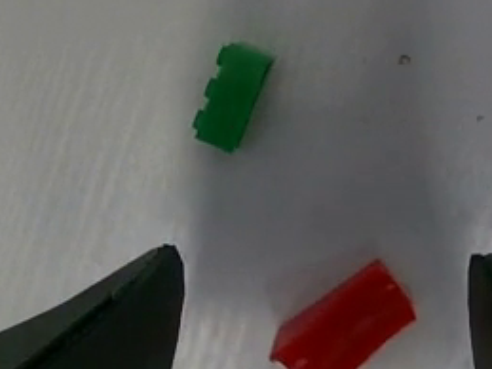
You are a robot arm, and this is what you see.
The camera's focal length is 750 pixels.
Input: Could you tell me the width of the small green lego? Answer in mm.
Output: 11
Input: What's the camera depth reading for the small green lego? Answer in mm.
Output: 172
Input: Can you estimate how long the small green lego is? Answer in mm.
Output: 25
